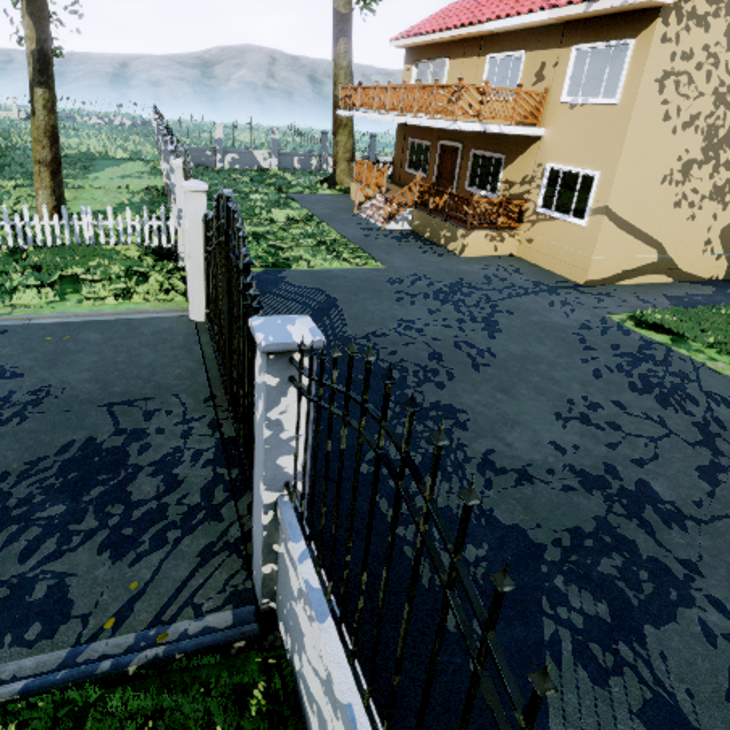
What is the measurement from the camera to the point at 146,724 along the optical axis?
12.0ft

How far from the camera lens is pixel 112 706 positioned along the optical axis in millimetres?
3710

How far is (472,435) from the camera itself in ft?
23.5

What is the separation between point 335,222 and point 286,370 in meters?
16.2

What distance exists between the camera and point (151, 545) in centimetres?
488

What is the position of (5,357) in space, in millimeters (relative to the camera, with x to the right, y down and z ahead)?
(-5495, -126, 7613)

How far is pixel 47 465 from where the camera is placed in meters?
5.64

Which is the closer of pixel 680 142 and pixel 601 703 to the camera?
pixel 601 703

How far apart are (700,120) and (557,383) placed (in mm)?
9332

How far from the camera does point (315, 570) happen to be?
10.7ft

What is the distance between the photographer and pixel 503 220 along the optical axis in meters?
15.9

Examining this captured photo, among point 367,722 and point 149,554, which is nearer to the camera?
point 367,722

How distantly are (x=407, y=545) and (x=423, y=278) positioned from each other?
29.9 ft

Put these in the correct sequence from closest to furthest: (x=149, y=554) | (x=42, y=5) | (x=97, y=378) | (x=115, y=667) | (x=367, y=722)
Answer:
(x=367, y=722), (x=115, y=667), (x=149, y=554), (x=97, y=378), (x=42, y=5)

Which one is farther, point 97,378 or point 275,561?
point 97,378

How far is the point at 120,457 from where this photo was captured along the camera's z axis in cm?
590

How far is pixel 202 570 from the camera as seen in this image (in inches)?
186

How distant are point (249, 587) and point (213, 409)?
2954 millimetres

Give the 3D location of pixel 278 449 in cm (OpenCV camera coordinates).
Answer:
(-63, 60, 376)

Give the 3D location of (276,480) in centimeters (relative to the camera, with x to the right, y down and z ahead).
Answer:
(-66, 84, 388)

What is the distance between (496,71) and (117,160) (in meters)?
21.2

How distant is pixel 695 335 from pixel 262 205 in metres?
15.1

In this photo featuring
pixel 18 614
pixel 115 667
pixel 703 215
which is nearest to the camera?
pixel 115 667
